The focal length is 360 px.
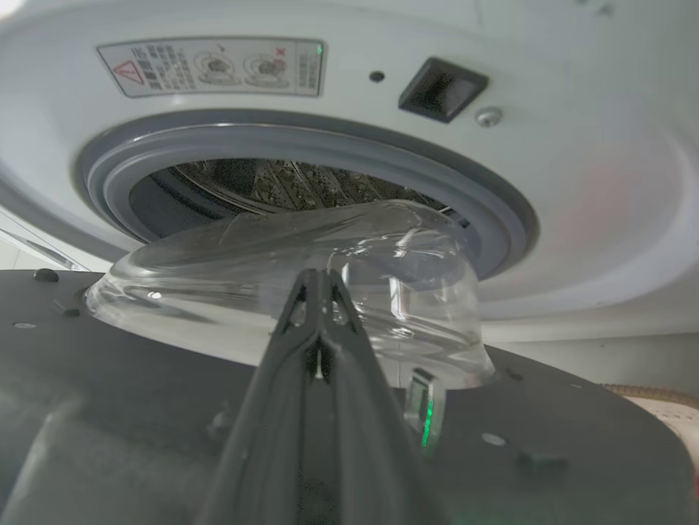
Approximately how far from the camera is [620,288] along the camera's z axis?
281mm

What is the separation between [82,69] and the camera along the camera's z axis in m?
0.119

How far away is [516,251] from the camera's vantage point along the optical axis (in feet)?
0.864

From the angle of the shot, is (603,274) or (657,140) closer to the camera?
(657,140)

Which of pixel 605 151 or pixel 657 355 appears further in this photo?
pixel 657 355

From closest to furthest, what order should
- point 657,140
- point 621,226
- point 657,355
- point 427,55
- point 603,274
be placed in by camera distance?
1. point 427,55
2. point 657,140
3. point 621,226
4. point 603,274
5. point 657,355

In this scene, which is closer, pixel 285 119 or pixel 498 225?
pixel 285 119

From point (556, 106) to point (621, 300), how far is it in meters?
0.231

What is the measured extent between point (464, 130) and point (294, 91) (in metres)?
0.068

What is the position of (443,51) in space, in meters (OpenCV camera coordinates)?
(0.027, -0.062, 0.106)

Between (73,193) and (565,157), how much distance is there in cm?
28.6

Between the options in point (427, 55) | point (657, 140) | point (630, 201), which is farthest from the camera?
point (630, 201)

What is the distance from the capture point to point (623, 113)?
0.122 metres

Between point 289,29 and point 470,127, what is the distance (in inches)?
3.06

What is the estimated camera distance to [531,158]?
0.522ft

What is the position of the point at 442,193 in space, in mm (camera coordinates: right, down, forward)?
(46, -35, 186)

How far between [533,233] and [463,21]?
17.4 cm

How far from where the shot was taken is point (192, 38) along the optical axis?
0.106 meters

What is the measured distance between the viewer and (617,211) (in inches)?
7.68

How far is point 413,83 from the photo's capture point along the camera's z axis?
12.1cm

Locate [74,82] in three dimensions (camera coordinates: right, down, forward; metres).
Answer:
(-0.105, -0.070, 0.125)

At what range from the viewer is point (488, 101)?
0.417ft

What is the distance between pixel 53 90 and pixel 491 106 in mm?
168
